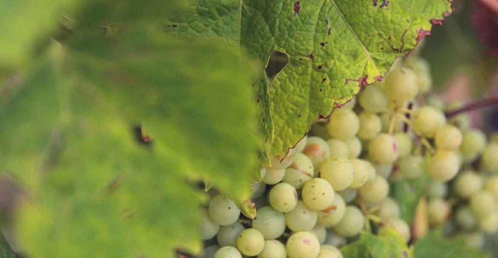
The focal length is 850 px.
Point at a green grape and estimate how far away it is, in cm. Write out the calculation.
Position in the image: (401, 85)
Endpoints: (394, 102), (407, 67)
Size in the image = sqrt((407 - 394)^2 + (102 - 67)^2) = 37 px
True size: about 1.5 cm
Distance from the camera = focal length * true size / size in the image = 850 * 1.5 / 37 = 34.5 cm
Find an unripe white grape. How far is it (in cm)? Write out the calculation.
Position in the image: (337, 172)
Endpoints: (323, 163), (351, 182)
Size in the image = sqrt((351 - 323)^2 + (182 - 163)^2) = 34 px
True size: about 1.3 cm
Distance from the camera = focal length * true size / size in the image = 850 * 1.3 / 34 = 32.5 cm
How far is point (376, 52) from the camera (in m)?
0.30
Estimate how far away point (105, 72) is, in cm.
24.3
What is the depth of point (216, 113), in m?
0.24
